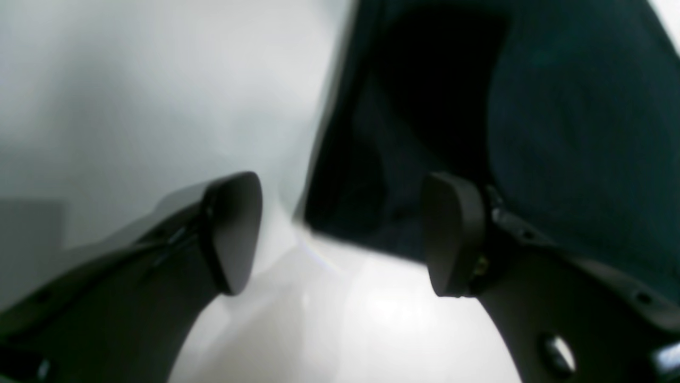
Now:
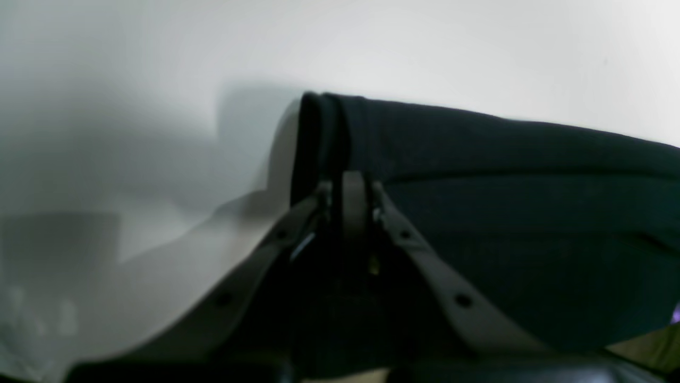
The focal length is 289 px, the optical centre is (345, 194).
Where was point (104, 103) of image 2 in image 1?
out of view
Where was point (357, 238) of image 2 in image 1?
moved
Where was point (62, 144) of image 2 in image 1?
out of view
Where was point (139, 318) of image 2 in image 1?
out of view
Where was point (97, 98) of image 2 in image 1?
out of view
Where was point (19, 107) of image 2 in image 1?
out of view
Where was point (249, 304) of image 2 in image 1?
on the gripper
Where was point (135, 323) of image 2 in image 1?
out of view
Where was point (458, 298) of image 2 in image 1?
on the gripper
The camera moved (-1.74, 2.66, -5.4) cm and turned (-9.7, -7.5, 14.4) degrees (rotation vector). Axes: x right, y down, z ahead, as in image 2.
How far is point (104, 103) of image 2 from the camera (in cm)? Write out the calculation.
Same point in image 1: out of view, so can't triangulate
Depth ≈ 14.2 cm
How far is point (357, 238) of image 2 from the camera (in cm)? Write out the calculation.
Same point in image 1: it moved, so can't triangulate
Depth ≈ 10.0 cm
